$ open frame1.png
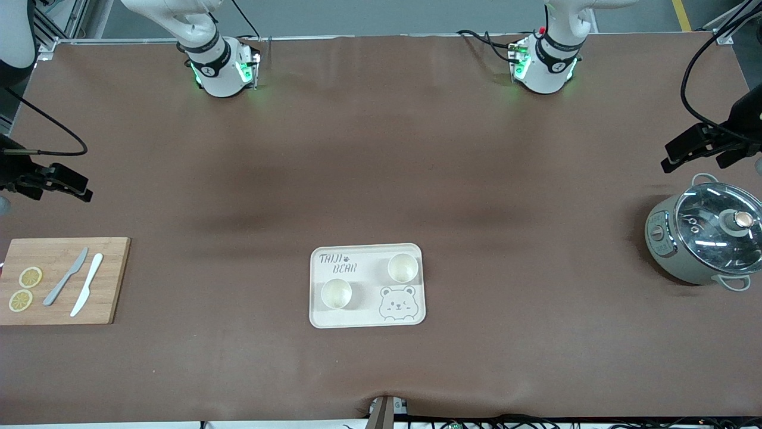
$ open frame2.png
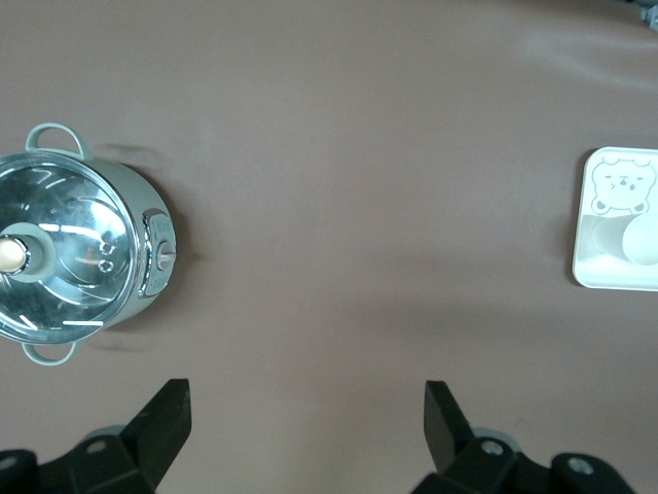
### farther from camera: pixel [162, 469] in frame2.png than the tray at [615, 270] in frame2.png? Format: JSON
{"answer": false}

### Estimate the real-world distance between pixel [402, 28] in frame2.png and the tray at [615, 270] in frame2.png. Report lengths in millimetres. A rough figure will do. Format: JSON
{"answer_mm": 506}

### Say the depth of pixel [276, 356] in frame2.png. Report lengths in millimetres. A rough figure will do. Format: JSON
{"answer_mm": 644}

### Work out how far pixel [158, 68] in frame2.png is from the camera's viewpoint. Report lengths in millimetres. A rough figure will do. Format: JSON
{"answer_mm": 596}

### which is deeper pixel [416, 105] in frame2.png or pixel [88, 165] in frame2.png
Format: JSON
{"answer": "pixel [416, 105] in frame2.png"}

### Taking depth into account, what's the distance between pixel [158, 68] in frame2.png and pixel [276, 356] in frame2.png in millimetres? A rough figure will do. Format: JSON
{"answer_mm": 480}

